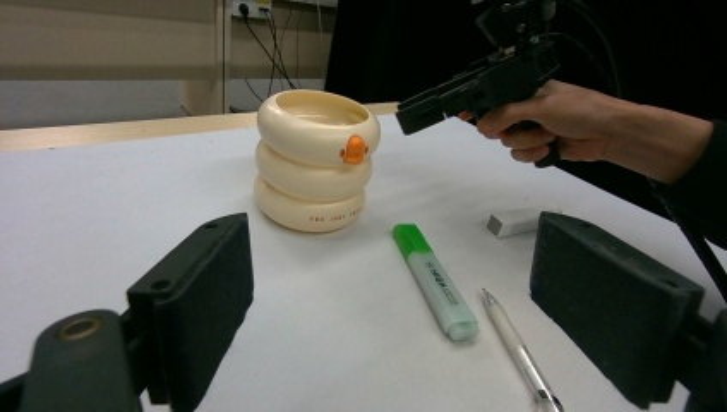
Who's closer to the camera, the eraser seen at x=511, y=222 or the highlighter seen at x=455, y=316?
The highlighter
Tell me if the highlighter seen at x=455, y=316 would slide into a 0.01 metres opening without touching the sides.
No
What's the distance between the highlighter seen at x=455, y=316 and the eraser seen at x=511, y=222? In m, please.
~0.158 metres
